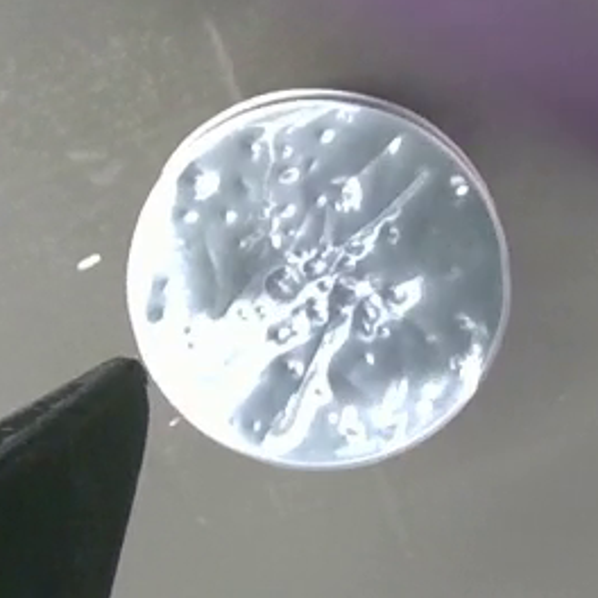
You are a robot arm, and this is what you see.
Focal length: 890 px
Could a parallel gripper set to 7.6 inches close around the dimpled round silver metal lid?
Yes

